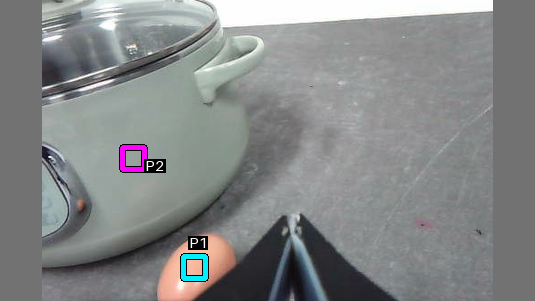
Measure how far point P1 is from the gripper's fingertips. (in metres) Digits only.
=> 0.129
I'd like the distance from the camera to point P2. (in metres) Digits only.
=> 0.256
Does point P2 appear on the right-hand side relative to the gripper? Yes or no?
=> no
